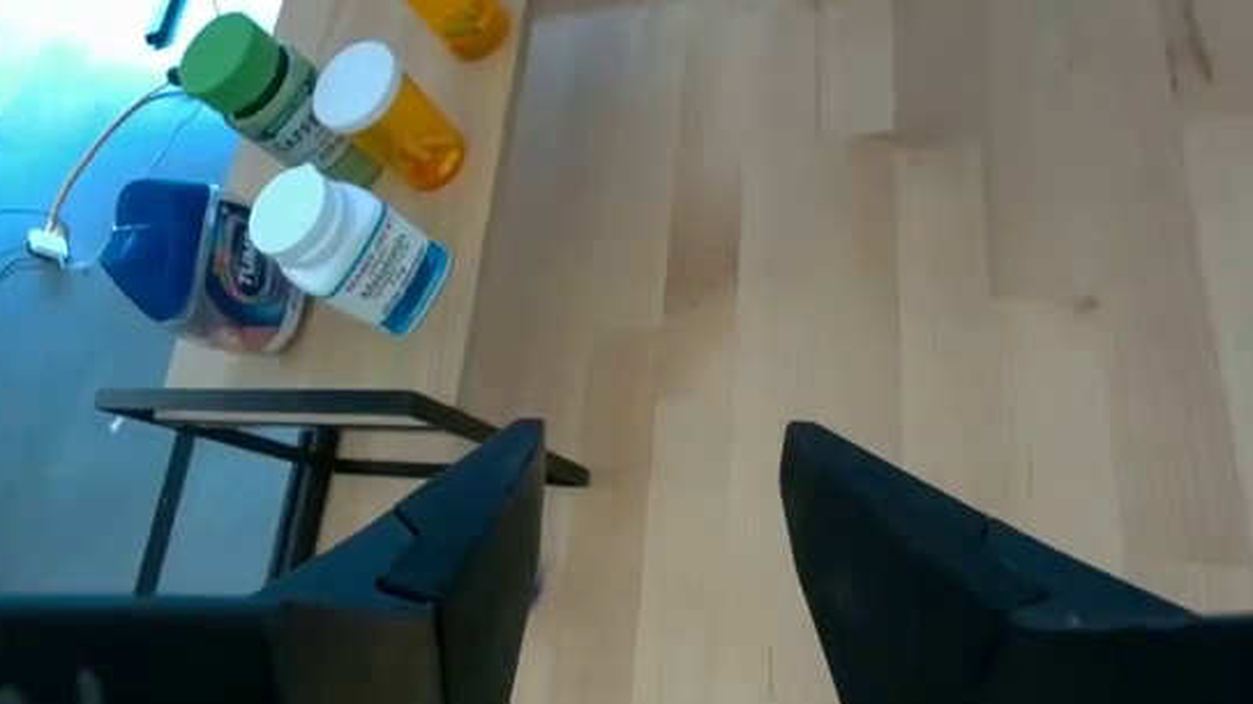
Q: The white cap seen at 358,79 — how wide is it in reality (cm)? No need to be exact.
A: 4 cm wide.
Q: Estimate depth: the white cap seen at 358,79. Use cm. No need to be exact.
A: 33 cm.
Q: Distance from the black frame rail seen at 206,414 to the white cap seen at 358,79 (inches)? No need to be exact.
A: Best guess: 7 in.
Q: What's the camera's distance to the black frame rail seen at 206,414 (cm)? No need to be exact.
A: It's about 35 cm away.
